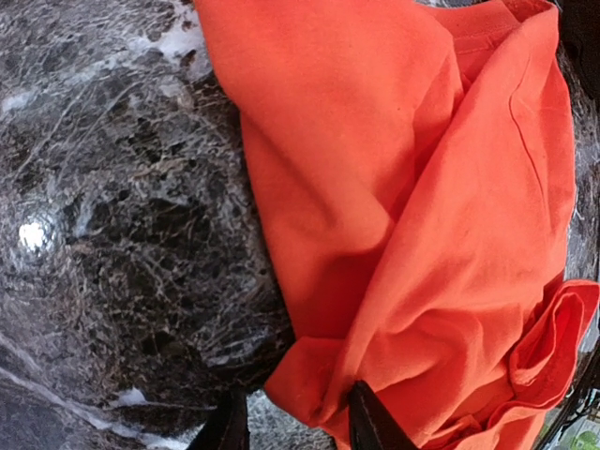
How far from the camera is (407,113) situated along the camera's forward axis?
0.311 ft

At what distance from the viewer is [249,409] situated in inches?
3.81

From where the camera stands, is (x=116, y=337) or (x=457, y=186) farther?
(x=457, y=186)

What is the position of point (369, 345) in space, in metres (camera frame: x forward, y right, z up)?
(0.097, 0.025, -0.038)

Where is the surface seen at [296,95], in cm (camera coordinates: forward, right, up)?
(7.7, 0.1, 3.3)

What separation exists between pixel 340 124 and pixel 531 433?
0.228 meters

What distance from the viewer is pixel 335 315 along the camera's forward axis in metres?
0.096

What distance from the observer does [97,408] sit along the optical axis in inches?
2.99

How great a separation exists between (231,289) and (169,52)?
0.072 m

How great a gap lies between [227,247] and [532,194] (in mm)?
152

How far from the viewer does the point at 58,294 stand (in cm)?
7.1

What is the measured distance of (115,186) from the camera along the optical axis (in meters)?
0.077

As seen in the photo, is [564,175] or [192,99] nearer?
[192,99]

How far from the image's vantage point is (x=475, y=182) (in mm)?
110

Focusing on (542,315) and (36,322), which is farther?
(542,315)

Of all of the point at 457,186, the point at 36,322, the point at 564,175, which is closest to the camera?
the point at 36,322

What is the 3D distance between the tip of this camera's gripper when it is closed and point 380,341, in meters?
0.032

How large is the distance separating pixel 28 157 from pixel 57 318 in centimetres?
4.5

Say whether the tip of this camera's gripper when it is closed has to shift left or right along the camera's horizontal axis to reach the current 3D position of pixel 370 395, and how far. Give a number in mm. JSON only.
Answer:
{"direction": "right", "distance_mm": 19}

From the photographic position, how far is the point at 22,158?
6.4 centimetres

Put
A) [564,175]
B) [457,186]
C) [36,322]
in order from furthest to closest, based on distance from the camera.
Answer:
[564,175] > [457,186] > [36,322]

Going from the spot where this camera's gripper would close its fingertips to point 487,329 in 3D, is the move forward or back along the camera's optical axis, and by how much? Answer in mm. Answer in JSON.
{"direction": "forward", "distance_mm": 29}

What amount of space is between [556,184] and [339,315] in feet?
0.500

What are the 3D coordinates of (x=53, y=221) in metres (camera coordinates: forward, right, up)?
(0.070, -0.064, 0.001)

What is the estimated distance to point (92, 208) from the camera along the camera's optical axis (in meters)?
0.075

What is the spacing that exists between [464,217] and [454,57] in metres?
0.058

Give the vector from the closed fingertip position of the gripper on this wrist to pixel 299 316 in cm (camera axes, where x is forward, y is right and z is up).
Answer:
(0.4, 0.0, 2.6)
